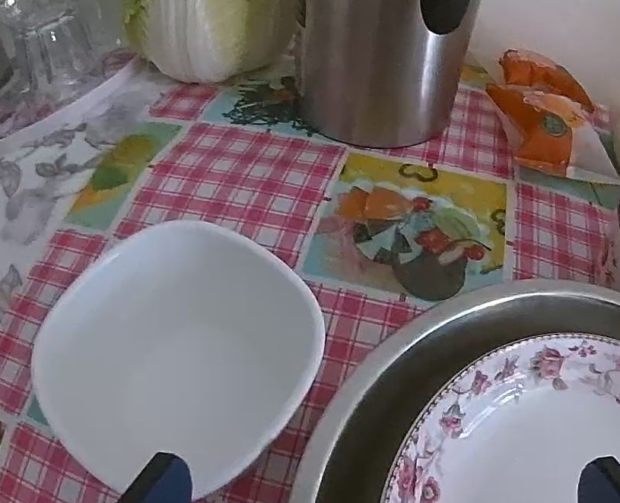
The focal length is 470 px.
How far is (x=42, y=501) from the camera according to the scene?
18.3cm

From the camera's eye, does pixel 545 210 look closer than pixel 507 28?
Yes

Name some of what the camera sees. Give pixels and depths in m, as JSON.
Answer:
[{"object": "square white bowl", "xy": [179, 348], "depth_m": 0.229}, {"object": "steel basin", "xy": [343, 431], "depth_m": 0.147}]

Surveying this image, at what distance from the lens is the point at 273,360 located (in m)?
0.212

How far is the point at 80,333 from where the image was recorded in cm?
18.3

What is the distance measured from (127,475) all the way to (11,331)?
0.162 m

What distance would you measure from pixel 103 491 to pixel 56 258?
154 mm

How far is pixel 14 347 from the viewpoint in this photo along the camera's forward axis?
23.6 cm

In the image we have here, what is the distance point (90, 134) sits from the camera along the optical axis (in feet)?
1.174

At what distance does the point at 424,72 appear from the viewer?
0.964ft

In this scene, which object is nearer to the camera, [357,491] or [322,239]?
[357,491]

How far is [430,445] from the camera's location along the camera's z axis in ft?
0.502

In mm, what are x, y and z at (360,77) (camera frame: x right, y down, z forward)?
(30, -118, 299)

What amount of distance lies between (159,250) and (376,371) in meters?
0.111

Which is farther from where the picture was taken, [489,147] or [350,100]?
[489,147]

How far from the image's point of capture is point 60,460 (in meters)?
0.196

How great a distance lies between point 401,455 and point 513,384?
6.4cm

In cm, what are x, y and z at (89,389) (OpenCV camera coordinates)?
(-9.6, 5.5, 17.9)
